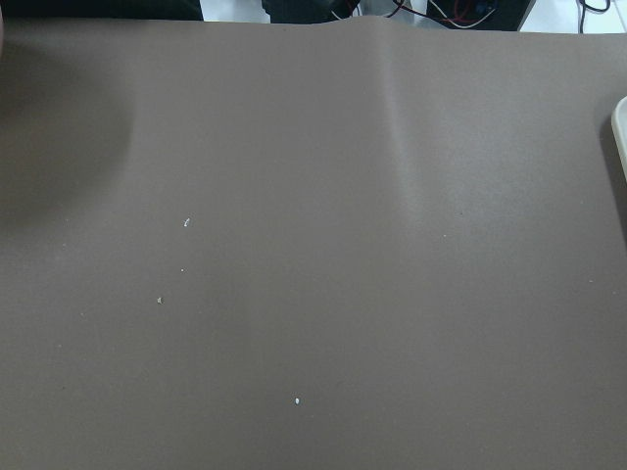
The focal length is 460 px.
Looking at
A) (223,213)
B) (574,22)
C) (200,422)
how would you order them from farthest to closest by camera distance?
(574,22) > (223,213) > (200,422)

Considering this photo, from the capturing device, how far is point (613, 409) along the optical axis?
0.293m

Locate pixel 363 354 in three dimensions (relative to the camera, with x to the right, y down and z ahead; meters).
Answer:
(0.033, 0.077, 0.300)

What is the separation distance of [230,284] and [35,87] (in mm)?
239

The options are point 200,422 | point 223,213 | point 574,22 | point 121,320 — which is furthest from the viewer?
point 574,22

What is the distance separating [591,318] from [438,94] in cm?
21.2

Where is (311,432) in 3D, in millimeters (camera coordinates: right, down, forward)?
(-2, 119, 280)

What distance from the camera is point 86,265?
0.315 meters

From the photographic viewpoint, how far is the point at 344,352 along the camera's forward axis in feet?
0.984

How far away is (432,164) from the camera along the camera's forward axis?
1.184 ft

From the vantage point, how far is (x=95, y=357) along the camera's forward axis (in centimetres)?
29.1

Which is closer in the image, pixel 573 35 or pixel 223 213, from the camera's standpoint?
pixel 223 213

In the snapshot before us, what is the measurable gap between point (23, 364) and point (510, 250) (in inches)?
13.37

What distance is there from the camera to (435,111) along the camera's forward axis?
0.382 meters

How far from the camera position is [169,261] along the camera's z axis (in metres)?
0.319

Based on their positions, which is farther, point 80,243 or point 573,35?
point 573,35

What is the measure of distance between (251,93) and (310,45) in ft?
0.244

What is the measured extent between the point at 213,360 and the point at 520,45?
1.252 feet

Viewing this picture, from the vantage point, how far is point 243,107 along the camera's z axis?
1.230ft

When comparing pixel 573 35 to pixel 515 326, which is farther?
pixel 573 35

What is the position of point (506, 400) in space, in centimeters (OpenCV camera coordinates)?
(12.3, 10.5, 29.2)

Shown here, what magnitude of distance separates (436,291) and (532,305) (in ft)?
0.222

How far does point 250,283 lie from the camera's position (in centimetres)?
31.6
